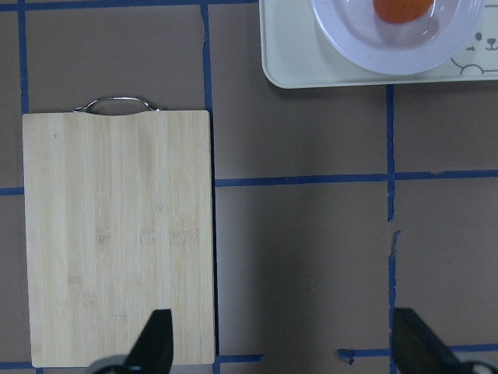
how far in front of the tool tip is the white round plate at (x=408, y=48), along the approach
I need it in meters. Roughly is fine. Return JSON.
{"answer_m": 0.34}
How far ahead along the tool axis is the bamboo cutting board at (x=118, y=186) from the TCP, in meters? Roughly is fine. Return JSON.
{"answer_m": 0.31}
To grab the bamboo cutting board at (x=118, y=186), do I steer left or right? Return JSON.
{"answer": "left"}
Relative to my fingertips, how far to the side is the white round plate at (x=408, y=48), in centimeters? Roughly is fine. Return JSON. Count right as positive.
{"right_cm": 19}
